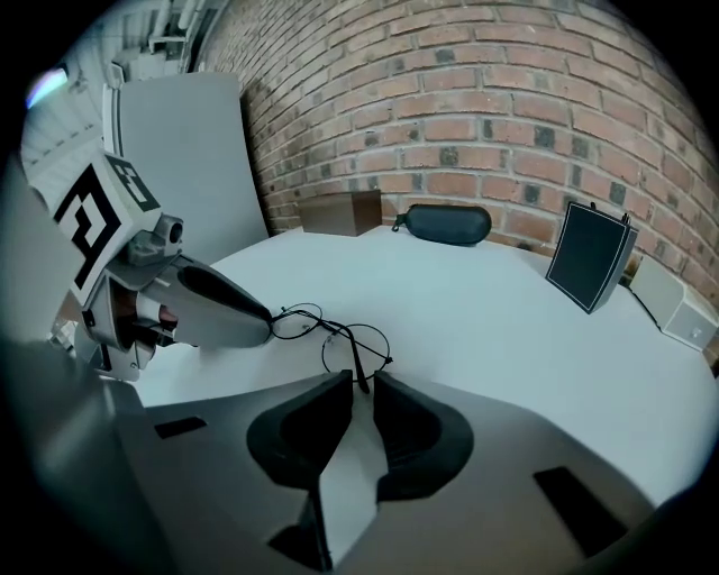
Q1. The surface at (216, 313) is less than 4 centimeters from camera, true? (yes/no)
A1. no

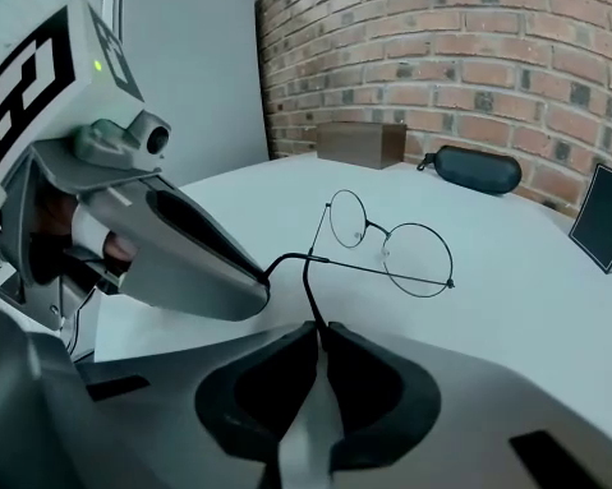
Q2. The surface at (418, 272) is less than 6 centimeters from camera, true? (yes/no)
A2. no

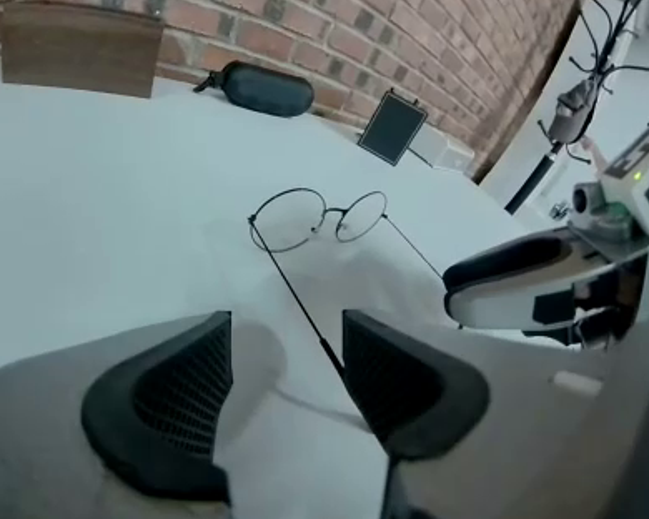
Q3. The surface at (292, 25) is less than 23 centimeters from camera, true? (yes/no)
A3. no

